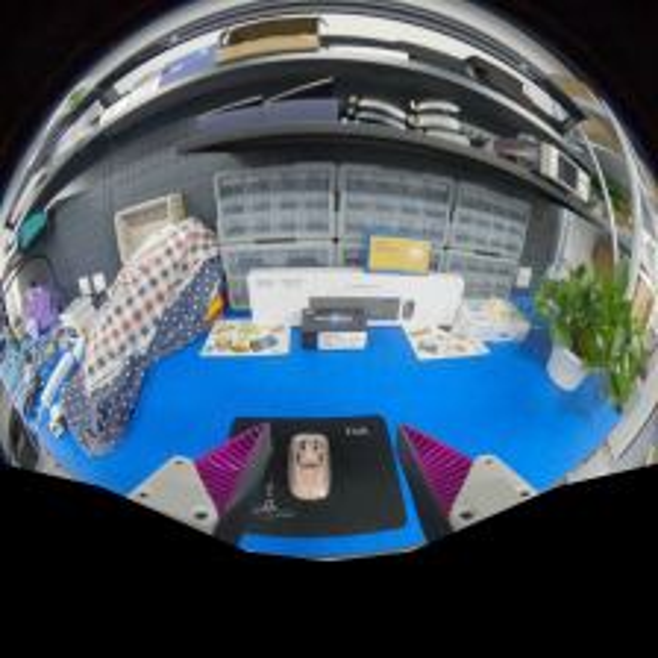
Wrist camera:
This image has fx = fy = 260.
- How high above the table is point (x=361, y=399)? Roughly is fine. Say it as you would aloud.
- zero centimetres
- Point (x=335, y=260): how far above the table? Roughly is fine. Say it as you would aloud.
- fifteen centimetres
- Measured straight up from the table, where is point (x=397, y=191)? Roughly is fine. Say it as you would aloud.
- thirty-three centimetres
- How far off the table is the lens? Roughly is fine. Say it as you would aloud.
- thirty-seven centimetres
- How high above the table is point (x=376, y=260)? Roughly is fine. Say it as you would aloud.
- eighteen centimetres
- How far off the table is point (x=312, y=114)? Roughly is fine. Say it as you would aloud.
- fifty centimetres
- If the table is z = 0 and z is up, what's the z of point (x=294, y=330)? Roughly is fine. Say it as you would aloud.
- zero centimetres
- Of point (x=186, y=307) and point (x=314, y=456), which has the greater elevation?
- point (x=186, y=307)
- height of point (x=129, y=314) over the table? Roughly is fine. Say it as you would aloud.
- fourteen centimetres
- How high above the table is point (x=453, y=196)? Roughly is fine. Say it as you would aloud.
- thirty-four centimetres
